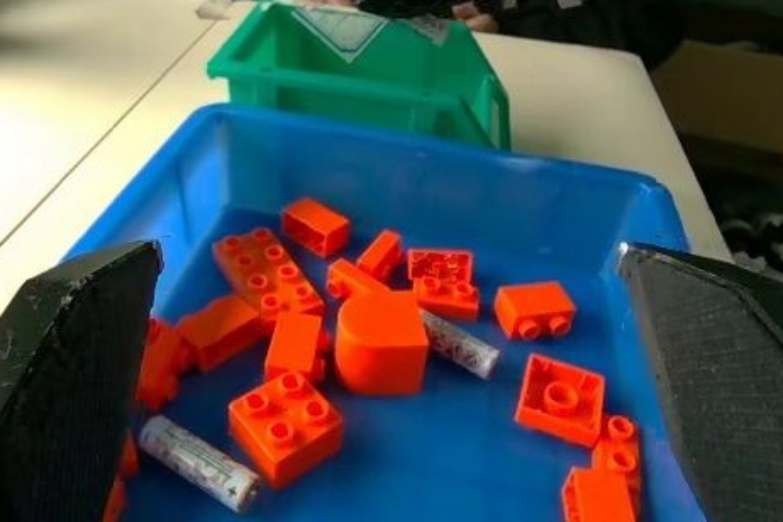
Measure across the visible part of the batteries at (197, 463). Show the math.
Physical span ~ 1.3 cm
Endpoints: (187, 479), (210, 444)
Apparent span = sqrt((210 - 187)**2 + (479 - 444)**2) = 42 px
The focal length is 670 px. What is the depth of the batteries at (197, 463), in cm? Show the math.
Depth = focal length * physical span / apparent span = 670 * 1.3 / 42 = 20.7 cm
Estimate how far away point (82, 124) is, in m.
0.453
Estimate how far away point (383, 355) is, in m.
0.251
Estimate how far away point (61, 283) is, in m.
0.073
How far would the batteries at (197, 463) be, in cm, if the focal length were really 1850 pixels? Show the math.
Depth = focal length * physical span / apparent span = 1850 * 1.3 / 42 = 57.3 cm
